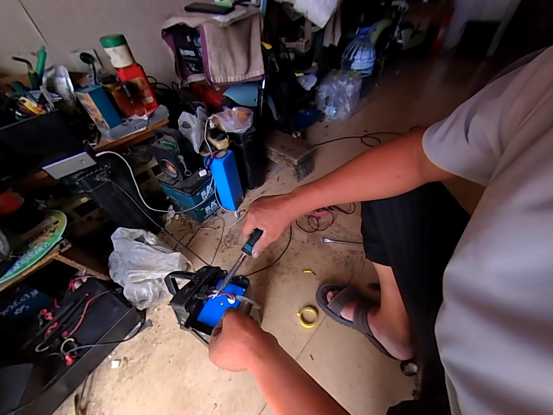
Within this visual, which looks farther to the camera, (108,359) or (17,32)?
(17,32)

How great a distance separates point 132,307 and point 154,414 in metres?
0.286

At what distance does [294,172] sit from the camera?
118.5 centimetres

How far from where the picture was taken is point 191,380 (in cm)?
64.9

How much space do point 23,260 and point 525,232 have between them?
98.1cm

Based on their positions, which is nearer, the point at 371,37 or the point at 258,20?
the point at 258,20

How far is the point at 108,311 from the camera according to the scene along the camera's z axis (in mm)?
692

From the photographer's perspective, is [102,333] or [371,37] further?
[371,37]

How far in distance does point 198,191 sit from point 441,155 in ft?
2.705

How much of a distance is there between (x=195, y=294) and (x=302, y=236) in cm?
54.4

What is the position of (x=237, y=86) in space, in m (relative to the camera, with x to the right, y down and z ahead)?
(-0.187, -0.574, 1.104)

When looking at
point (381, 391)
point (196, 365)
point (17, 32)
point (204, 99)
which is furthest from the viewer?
point (204, 99)

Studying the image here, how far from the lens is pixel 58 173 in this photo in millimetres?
697

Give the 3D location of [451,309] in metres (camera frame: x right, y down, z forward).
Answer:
(0.182, 0.107, 0.242)

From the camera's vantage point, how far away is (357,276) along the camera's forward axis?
2.740 ft

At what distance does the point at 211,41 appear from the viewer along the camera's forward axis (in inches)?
32.28

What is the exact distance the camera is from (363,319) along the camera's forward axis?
65.5cm

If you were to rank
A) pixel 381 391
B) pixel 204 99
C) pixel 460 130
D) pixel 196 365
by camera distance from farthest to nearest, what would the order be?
pixel 204 99, pixel 196 365, pixel 381 391, pixel 460 130

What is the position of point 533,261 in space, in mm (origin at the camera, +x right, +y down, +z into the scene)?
(203, 42, 184)

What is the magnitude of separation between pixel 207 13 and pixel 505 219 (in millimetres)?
1054

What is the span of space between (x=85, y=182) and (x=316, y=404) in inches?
33.58

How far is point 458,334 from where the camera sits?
0.738 feet

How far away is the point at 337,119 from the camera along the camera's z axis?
1.735 meters
